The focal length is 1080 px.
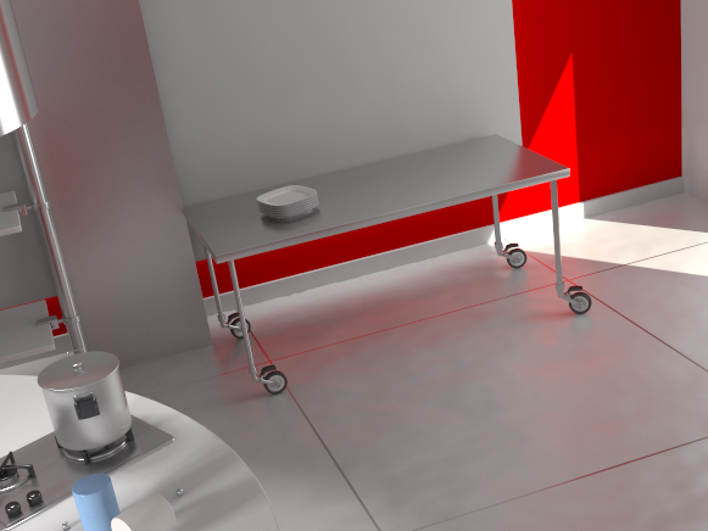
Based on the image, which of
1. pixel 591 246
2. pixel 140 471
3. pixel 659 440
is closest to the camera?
pixel 140 471

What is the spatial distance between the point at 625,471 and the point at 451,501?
60 cm

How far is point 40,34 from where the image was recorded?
174 inches

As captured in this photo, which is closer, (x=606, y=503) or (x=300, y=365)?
(x=606, y=503)

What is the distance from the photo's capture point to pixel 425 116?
5153 millimetres

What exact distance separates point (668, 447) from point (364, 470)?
1.07 metres

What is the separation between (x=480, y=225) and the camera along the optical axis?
5777 mm

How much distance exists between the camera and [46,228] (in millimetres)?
4389

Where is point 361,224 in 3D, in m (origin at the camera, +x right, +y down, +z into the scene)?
(0.03, -0.16, 4.38)

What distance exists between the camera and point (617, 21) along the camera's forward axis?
5.66 metres

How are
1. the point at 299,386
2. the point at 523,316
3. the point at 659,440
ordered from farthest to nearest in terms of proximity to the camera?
1. the point at 523,316
2. the point at 299,386
3. the point at 659,440

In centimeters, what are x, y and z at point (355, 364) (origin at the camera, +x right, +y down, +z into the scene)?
(1, 43, 469)

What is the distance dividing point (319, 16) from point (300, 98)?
1.20 feet

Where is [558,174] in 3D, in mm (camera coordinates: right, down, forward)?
(861, -380, 4600)

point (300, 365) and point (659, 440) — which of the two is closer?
point (659, 440)

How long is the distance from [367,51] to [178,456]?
2.92 meters

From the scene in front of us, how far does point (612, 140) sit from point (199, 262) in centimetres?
231

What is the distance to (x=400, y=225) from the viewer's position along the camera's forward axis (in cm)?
562

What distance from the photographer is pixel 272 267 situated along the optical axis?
5.46 metres

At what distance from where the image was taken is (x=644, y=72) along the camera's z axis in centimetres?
581

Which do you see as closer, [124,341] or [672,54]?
[124,341]

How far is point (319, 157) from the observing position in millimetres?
5043

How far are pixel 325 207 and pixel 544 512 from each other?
5.46 ft
